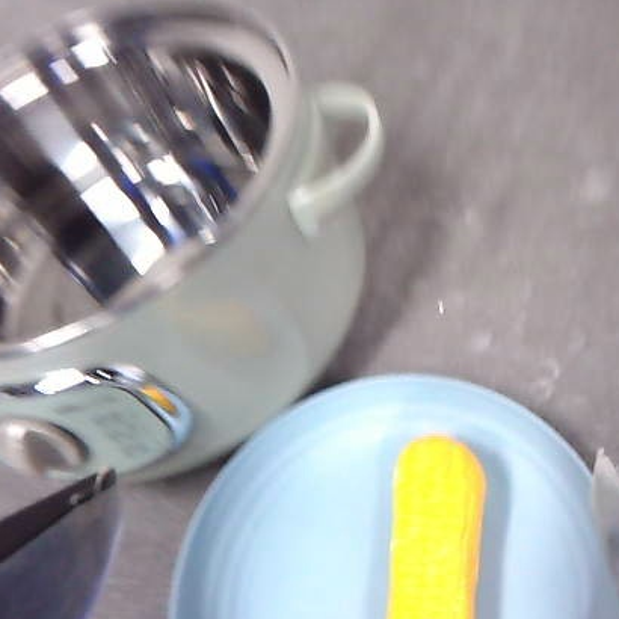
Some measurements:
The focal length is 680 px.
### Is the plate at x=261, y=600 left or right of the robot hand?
Left

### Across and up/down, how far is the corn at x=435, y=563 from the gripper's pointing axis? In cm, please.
3.0 cm to the right; 10.7 cm down

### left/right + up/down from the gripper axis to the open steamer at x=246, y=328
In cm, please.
5.2 cm to the left; 2.8 cm down

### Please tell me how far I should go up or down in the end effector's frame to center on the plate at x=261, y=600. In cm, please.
15.2 cm down

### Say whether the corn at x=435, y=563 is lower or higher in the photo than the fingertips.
Lower

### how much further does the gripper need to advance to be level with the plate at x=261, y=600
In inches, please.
5.7 in

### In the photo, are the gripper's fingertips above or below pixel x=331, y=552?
Above

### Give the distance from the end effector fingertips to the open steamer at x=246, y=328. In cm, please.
18.6 cm

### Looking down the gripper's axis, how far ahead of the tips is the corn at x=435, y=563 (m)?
0.112 m

